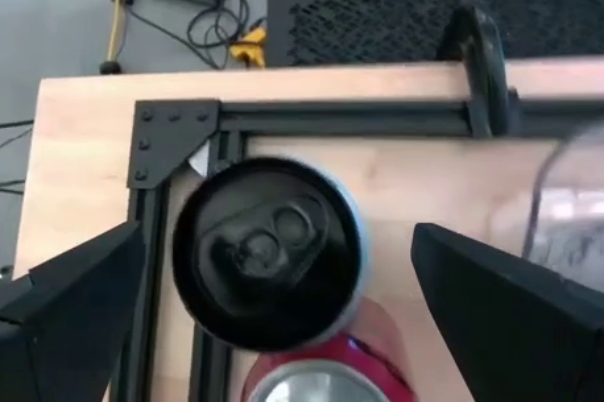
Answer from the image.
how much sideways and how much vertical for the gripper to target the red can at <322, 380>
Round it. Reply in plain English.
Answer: Roughly 2 cm right and 6 cm down.
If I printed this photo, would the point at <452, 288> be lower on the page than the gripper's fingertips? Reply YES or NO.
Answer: YES.
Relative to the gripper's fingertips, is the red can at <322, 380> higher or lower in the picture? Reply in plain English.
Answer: In the picture, the red can at <322, 380> appears lower than the gripper's fingertips.
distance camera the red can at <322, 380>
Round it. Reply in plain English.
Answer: Approximately 14 cm.
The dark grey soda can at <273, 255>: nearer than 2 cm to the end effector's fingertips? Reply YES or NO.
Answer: YES.
